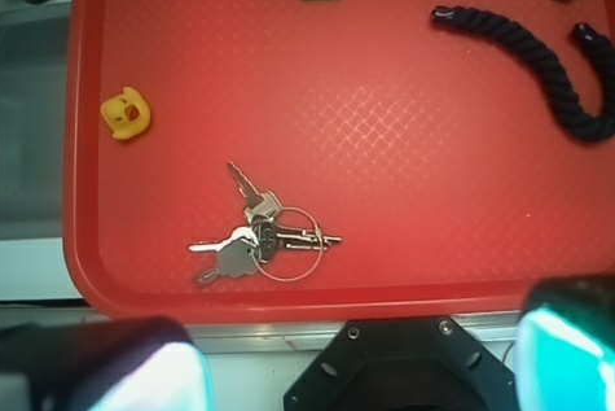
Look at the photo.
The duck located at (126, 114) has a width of 3.1 centimeters.
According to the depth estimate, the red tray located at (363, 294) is 27.8 centimeters from the camera.
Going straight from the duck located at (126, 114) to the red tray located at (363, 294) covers 19.9 centimeters.
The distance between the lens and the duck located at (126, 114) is 28.0 centimeters.
